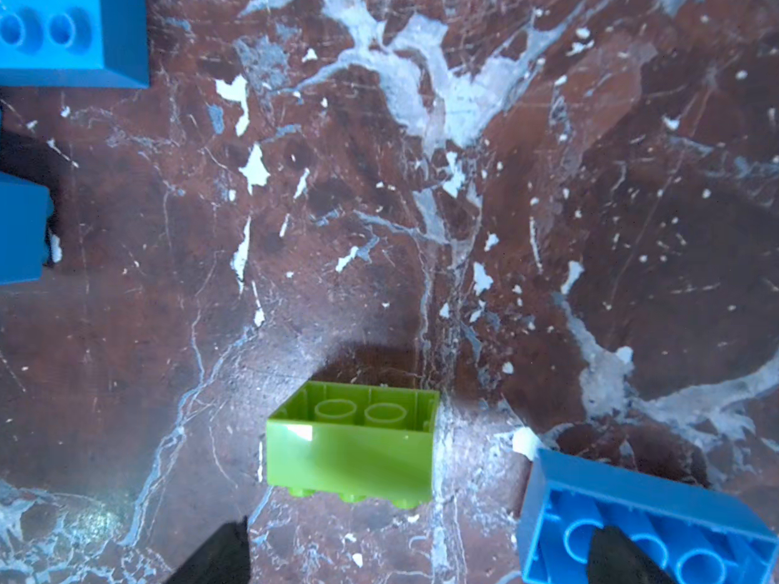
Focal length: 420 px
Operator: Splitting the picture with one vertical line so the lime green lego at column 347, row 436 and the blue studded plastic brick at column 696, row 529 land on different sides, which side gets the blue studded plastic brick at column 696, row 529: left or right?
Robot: right
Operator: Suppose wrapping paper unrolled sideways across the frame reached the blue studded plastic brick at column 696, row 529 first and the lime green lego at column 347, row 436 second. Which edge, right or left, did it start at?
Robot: right
